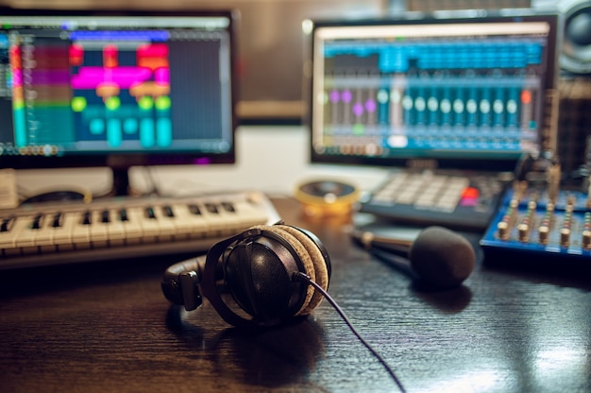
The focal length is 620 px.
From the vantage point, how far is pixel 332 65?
1282 mm

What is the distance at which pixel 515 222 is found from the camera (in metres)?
1.01

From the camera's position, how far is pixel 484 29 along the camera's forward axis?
120 cm

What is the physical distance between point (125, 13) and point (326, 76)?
0.42 metres

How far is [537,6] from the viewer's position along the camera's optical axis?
1397mm

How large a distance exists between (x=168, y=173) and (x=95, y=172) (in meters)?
0.18

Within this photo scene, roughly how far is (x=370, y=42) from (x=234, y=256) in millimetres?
688

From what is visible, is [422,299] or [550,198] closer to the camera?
[422,299]

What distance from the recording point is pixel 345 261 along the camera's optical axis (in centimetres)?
99

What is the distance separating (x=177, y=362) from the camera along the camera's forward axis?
0.67 metres

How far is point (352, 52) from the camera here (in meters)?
1.27

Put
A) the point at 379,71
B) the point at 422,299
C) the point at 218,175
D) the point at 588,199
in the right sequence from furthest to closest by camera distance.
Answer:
the point at 218,175 → the point at 379,71 → the point at 588,199 → the point at 422,299

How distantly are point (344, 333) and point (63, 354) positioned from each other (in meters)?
0.32

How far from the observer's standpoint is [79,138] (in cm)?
118

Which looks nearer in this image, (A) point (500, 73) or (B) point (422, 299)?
(B) point (422, 299)

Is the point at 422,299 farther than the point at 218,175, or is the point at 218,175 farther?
the point at 218,175

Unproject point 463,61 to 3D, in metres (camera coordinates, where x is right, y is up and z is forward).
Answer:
(0.33, 0.27, 1.23)

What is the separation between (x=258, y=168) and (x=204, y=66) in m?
0.42

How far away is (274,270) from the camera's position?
27.7 inches

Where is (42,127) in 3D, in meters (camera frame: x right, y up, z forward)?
(-0.47, 0.13, 1.15)

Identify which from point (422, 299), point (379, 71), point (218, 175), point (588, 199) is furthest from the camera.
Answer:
point (218, 175)

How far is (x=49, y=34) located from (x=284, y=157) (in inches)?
24.7

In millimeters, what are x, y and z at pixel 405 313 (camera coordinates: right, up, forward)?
(140, -149, 787)
